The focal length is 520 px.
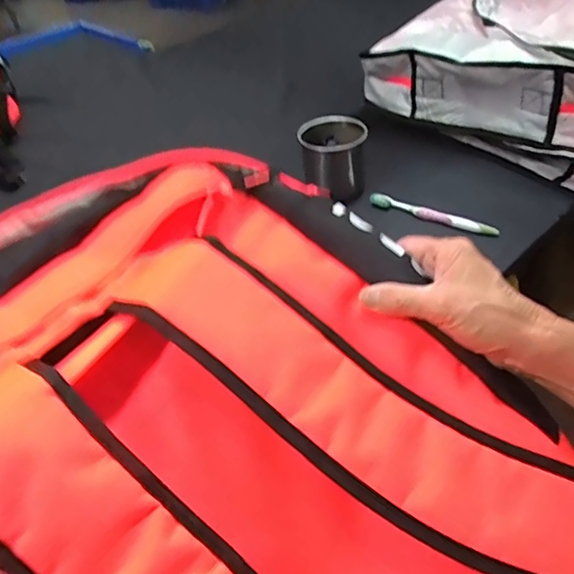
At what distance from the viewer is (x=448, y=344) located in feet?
1.204

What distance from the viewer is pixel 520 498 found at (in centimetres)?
32.3

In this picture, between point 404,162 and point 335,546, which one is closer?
point 335,546

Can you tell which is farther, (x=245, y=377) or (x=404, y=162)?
(x=404, y=162)

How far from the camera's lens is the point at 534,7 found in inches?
36.94

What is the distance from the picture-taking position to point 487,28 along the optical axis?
0.900 metres

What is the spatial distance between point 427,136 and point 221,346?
0.682m

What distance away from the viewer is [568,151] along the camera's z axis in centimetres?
73.7

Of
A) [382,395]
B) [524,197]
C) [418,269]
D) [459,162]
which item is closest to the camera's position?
[382,395]

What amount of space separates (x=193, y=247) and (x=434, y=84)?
63.2 cm

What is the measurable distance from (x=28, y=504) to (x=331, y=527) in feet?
0.625

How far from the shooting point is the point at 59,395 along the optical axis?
11.70 inches

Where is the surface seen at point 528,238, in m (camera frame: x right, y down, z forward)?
(0.365, -0.074, 0.772)

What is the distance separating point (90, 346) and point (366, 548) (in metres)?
0.230

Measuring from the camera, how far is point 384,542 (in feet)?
1.143

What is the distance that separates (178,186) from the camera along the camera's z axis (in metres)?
0.423

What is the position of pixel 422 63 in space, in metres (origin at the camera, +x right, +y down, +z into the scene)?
(0.220, -0.362, 0.827)

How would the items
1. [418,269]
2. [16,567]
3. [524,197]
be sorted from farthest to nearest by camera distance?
[524,197] → [418,269] → [16,567]

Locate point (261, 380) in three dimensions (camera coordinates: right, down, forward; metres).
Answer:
(-0.017, 0.063, 0.350)

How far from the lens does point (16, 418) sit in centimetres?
28.2

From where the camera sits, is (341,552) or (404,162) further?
(404,162)

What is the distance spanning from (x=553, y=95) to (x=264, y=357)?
24.45 inches
